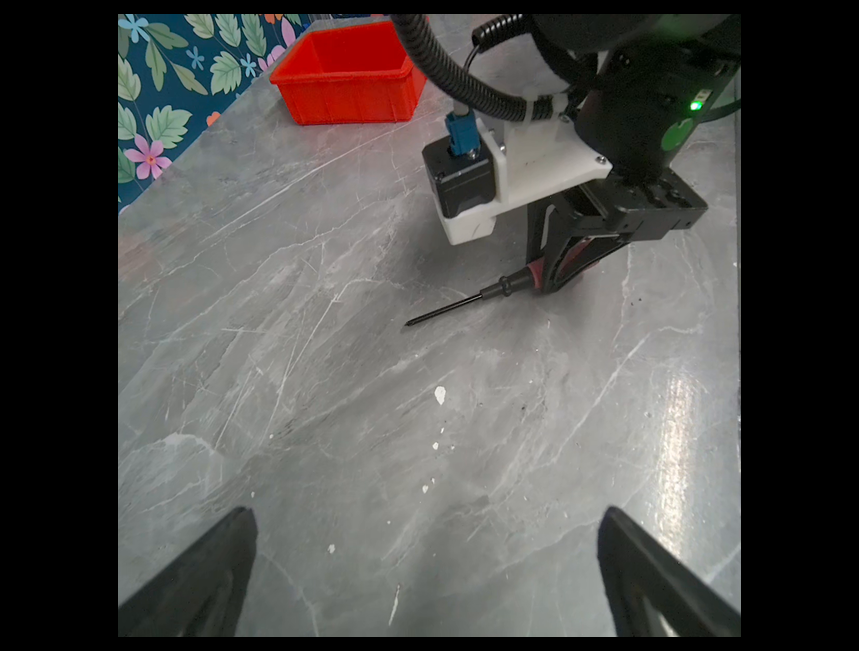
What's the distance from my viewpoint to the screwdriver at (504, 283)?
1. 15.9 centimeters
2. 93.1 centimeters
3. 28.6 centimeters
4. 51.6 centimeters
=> 3
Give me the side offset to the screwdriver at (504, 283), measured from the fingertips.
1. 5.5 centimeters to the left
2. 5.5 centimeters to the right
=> 2
